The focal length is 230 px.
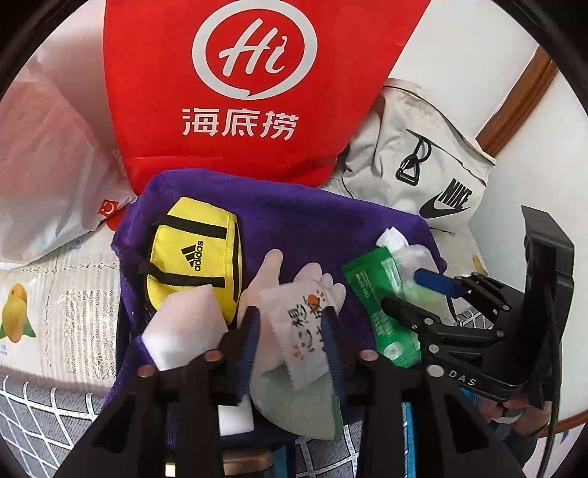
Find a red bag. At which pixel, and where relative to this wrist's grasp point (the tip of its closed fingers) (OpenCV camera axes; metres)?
(254, 88), offset (-0.026, -0.157, 0.002)

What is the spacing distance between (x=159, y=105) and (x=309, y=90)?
4.60 inches

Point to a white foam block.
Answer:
[184,331]

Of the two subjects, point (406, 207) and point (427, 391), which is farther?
point (406, 207)

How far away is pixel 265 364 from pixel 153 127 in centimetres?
19.5

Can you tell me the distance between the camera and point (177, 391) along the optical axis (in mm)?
65

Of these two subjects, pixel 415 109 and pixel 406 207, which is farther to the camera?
pixel 406 207

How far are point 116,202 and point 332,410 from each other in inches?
10.43

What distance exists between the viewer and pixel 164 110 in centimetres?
12.7

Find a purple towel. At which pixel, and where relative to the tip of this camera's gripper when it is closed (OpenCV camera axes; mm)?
[312,217], offset (24, -74, 105)

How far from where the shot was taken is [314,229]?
237 millimetres

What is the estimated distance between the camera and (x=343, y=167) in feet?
0.947

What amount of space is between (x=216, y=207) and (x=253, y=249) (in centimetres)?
5.1

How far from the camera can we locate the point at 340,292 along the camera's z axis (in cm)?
19.2

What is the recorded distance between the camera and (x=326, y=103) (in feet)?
0.511

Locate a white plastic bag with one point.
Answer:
[48,166]

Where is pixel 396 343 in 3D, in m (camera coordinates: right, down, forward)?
(0.103, 0.086, 0.189)

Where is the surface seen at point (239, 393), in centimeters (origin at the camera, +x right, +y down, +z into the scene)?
(-1.8, 5.0, 6.9)

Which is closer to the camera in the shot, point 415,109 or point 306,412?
point 306,412

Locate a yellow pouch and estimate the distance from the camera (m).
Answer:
[191, 254], 0.166 m

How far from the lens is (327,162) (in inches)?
8.86

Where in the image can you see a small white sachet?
[301, 331]

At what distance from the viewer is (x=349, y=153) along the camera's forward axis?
0.249m
